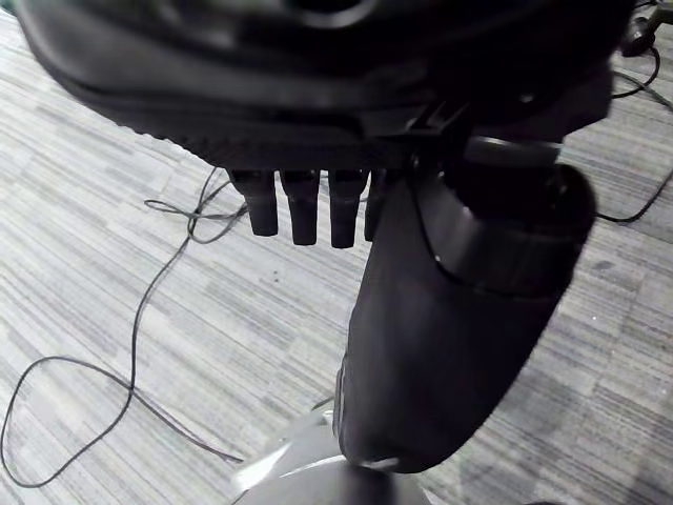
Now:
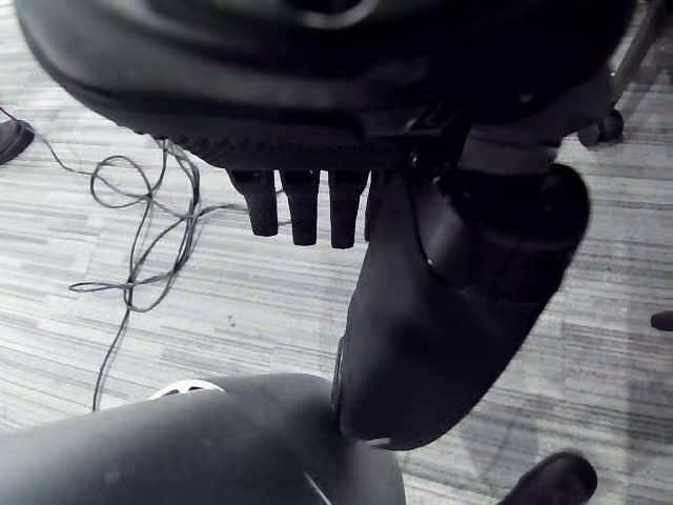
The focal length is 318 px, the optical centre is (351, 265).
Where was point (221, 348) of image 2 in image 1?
[260, 298]
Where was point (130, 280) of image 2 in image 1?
[197, 211]
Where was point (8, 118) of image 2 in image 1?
hidden
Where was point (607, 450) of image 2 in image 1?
out of view
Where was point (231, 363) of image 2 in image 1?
[266, 314]
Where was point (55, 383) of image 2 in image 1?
[110, 281]
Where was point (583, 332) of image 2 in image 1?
[612, 400]
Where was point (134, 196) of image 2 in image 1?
hidden
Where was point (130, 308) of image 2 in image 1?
[191, 237]
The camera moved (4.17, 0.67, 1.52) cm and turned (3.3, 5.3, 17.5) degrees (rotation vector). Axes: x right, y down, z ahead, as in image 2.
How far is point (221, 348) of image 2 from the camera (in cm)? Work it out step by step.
Same point in image 1: (260, 298)
Lens distortion: small
With the camera's turn undone = (260, 298) rotated by (-3.3, -5.3, -17.5) degrees = (244, 349)
Shift in x = 244 - 221 = 23 px
Pixels from centre = 244 - 351 = -107 px
Depth = (focal length * move right - pixels from centre * move ahead) / shift = (318 * 4.17 - (-107) * 1.52) / 23 = (1326.06 - (-162.64)) / 23 = 1488.7 / 23 = 64.7 cm
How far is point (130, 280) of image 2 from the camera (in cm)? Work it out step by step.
Same point in image 1: (197, 211)
Lens distortion: small
With the camera's turn undone = (197, 211) rotated by (-3.3, -5.3, -17.5) degrees = (153, 283)
Shift in x = 153 - 130 = 23 px
Pixels from centre = 153 - 351 = -198 px
Depth = (focal length * move right - pixels from centre * move ahead) / shift = (318 * 4.17 - (-198) * 1.52) / 23 = (1326.06 - (-300.96)) / 23 = 1627.02 / 23 = 70.7 cm
